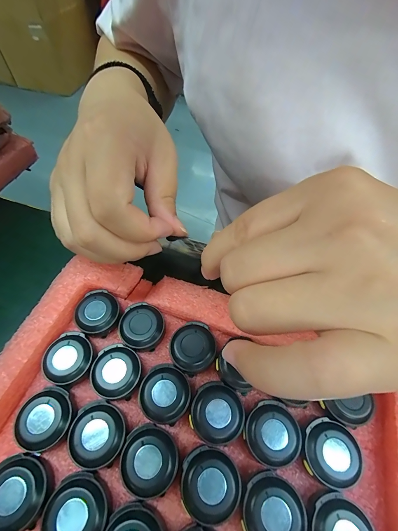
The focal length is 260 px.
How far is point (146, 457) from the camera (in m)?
0.131
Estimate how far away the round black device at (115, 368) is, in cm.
16.0
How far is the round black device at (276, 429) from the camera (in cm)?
14.5
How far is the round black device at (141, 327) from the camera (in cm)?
17.5
